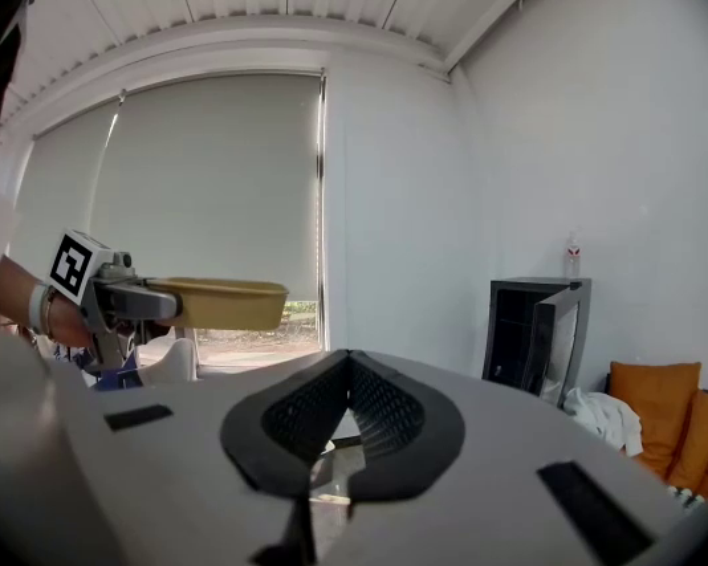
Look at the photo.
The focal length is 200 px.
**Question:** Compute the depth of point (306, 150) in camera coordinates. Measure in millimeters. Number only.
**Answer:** 1123

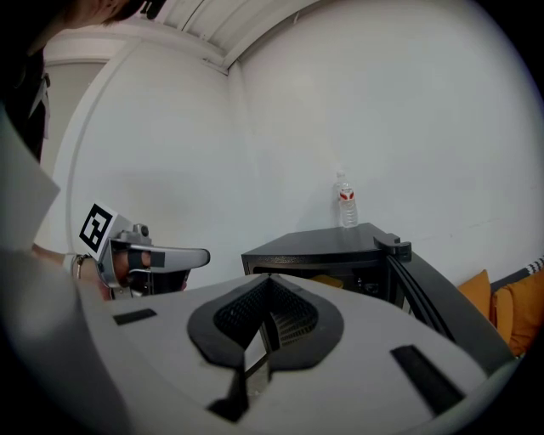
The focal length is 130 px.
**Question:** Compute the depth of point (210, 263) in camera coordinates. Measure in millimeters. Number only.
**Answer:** 610

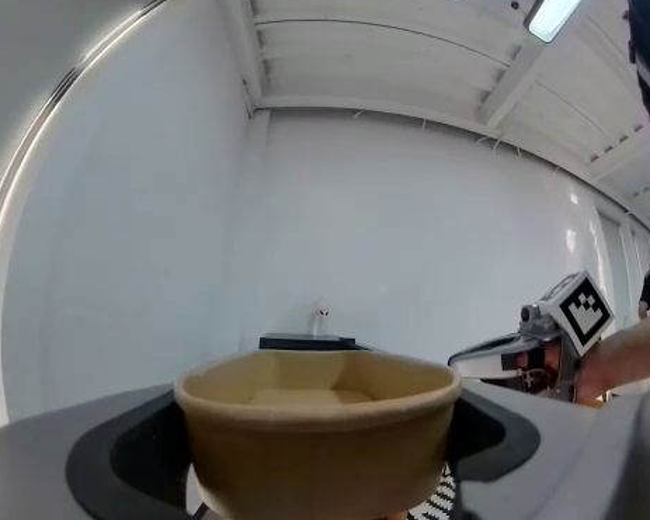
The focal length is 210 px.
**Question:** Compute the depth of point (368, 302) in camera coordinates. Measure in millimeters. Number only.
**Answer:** 1249

